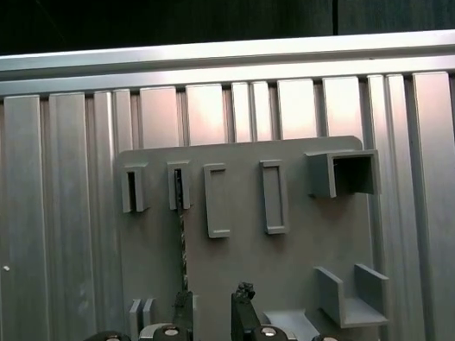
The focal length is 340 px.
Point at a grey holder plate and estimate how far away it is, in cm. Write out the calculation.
Pixel: (262, 227)
Opposite edges: (122, 259), (370, 242)
Apparent size = sqrt((370 - 122)**2 + (259 - 242)**2) = 249 px
Actual size ~ 20.7 cm
Distance from the camera = focal length * actual size / apparent size = 340 * 20.7 / 249 = 28.3 cm
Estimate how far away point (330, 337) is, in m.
0.109
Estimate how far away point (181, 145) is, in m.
0.295
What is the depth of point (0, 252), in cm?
28.9
